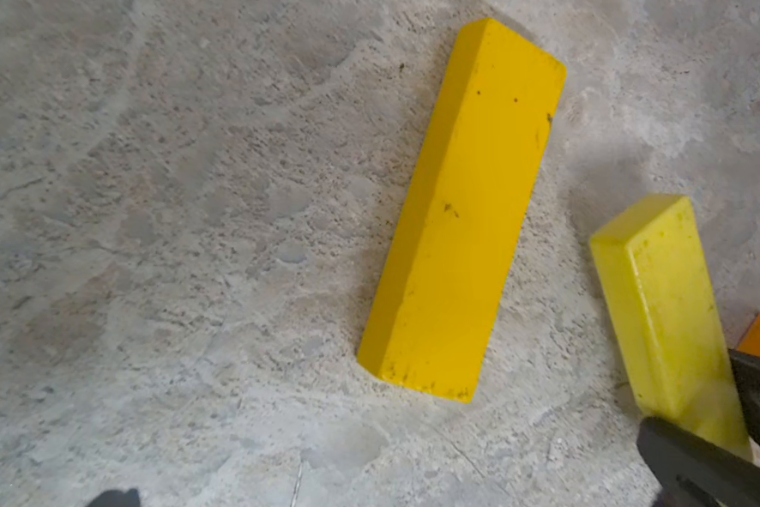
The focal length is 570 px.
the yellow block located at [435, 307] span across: 3.1cm
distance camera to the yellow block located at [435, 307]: 13.9cm
